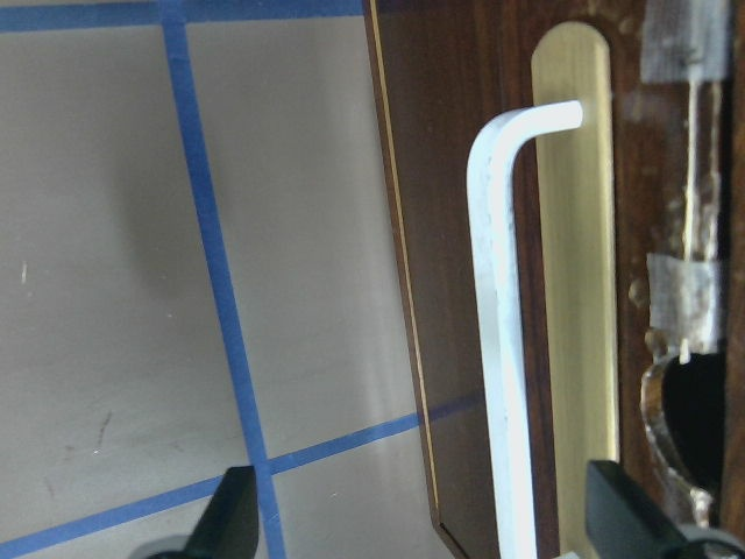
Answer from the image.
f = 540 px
To get the tool pointing straight at the white handle, which way do I go and by how much? Give it in mm.
=> right 19 and up 94
